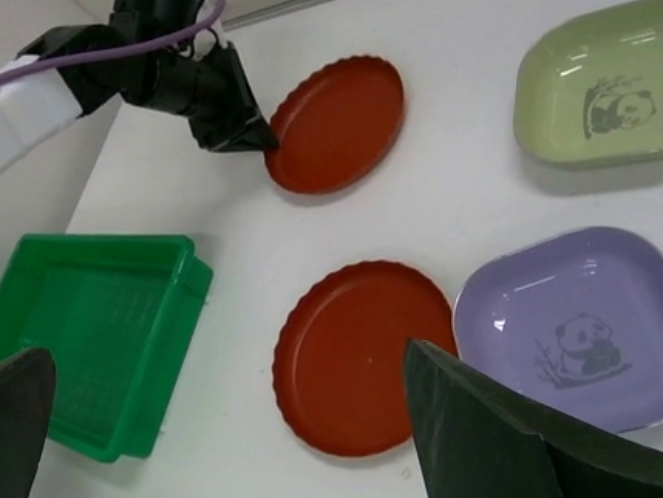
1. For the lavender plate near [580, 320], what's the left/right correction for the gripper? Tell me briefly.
Looks like 9.5 inches right.
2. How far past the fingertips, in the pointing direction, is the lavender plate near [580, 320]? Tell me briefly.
Approximately 6.7 inches.
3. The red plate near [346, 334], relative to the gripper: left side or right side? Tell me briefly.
Right!
